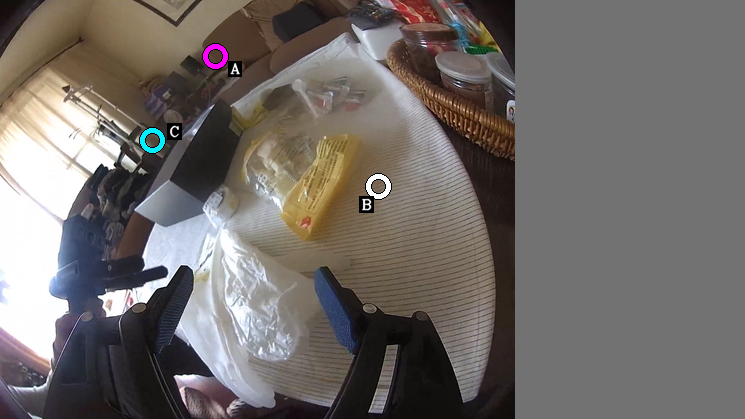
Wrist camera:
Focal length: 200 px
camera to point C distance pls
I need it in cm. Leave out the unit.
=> 160.9
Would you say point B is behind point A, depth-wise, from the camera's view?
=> no
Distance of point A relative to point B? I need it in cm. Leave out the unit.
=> 189.5
